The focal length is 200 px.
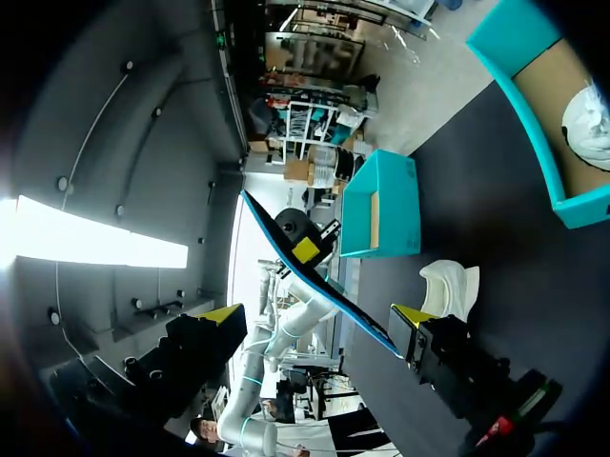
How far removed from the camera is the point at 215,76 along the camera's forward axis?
2.214 metres

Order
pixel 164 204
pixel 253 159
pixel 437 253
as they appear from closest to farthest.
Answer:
pixel 437 253
pixel 164 204
pixel 253 159

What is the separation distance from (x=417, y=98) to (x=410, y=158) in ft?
5.803

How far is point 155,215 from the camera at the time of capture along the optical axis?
8.120ft

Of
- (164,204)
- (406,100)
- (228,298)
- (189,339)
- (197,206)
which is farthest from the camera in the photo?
(228,298)

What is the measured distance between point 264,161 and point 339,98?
3.040 m

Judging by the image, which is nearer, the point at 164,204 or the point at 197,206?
the point at 164,204

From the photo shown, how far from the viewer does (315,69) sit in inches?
159.24

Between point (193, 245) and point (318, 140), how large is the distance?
3.667 metres

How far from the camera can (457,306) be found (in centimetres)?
27.9

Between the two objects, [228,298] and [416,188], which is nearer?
[416,188]

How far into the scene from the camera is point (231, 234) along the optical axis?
474.8cm

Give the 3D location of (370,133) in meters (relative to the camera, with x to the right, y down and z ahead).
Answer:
(0.861, -1.676, 2.953)

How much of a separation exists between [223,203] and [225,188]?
426mm

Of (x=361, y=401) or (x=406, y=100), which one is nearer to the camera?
(x=406, y=100)

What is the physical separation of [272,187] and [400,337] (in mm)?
5302

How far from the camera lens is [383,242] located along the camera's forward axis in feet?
1.601

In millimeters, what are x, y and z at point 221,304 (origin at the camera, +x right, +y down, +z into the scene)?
(-2474, 1782, 4485)

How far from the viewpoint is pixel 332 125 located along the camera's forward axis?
3.487m

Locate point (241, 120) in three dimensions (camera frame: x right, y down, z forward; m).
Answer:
(-1.776, -2.646, 3.855)

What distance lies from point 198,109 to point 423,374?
4.281m

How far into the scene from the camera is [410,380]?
0.420 meters

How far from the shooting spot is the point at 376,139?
2.674 m
